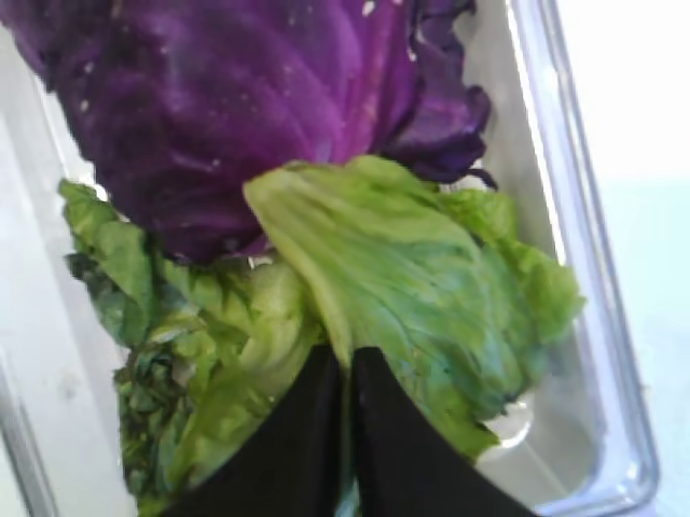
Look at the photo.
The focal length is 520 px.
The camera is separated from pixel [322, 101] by 11.9cm.
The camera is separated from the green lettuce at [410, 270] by 12.1cm.
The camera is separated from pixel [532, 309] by 13.2cm.
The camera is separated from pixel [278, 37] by 11.7cm.
